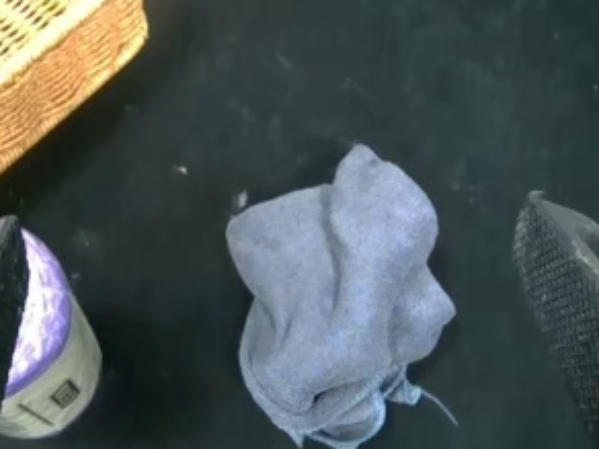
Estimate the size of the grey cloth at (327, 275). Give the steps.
Actual size ≈ 11.1 cm
Edge pixels: (283, 198), (399, 401)
Size in the image = √((399 − 283)² + (401 − 198)²) = 234 px
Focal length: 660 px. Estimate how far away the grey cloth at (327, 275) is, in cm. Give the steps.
Distance from the camera = focal length × actual size / size in the image = 660 × 11.1 / 234 = 31.3 cm
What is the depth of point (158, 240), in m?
0.334
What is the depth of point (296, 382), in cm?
27.0
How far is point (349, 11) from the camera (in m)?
0.398
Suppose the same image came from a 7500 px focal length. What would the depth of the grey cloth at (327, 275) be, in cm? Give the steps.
Distance from the camera = focal length × actual size / size in the image = 7500 × 11.1 / 234 = 355.8 cm
